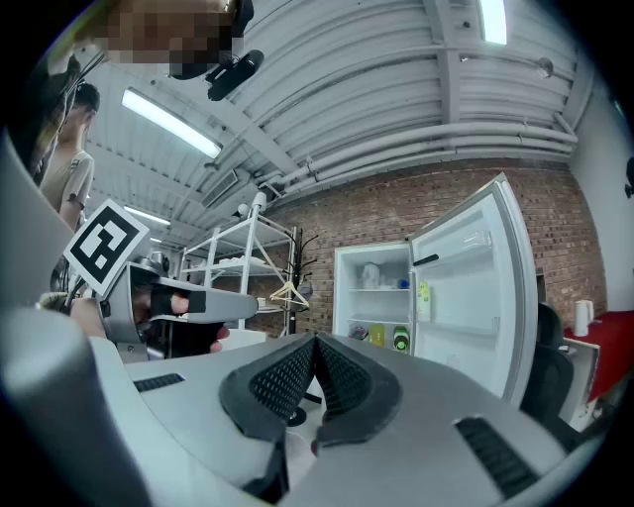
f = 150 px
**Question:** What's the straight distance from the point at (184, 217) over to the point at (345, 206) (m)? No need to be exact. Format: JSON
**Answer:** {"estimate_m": 4.1}

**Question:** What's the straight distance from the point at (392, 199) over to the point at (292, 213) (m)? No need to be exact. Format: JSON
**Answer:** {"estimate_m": 1.3}

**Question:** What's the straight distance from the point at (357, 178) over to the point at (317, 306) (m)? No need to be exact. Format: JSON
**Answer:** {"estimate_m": 1.5}

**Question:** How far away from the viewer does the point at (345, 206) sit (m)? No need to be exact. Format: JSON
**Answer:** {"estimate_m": 1.6}

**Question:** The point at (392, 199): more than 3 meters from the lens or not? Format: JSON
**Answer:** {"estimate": false}

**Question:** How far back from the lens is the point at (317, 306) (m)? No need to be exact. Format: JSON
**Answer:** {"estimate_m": 1.5}

